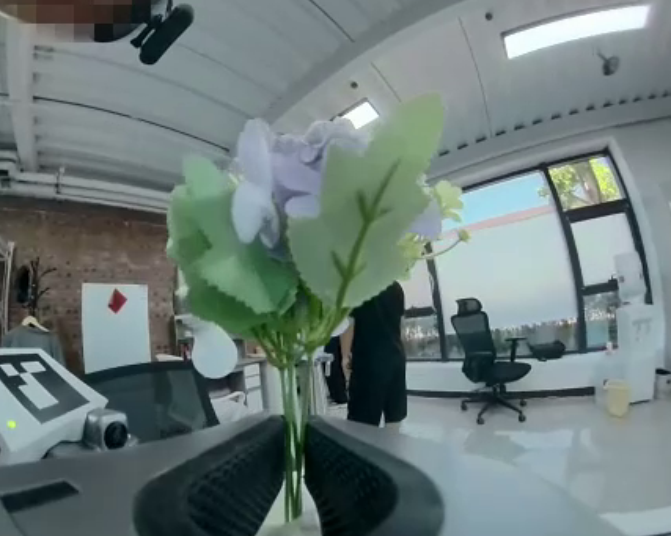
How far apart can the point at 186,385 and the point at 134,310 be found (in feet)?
4.033

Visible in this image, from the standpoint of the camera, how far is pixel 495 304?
264.3cm

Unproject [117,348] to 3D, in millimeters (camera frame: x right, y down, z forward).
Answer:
(-1625, 560, 1249)

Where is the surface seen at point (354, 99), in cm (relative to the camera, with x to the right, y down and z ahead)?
(20.3, -146.6, 191.2)

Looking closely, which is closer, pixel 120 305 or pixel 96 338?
pixel 96 338

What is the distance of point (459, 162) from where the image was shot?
2.726 metres

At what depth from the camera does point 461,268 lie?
2.944 m

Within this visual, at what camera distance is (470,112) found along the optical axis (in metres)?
2.122

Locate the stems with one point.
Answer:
[293, 425]

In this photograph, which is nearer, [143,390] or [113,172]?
[143,390]

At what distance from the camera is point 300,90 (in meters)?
1.620

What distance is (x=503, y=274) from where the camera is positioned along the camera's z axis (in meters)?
2.639

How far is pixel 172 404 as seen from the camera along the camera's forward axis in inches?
25.53

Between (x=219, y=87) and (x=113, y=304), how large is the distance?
6.124ft

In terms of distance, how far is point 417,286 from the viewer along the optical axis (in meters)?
3.219

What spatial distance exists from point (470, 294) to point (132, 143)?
13.199ft

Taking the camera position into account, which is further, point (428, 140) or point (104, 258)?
point (104, 258)

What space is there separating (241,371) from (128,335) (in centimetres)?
130.4
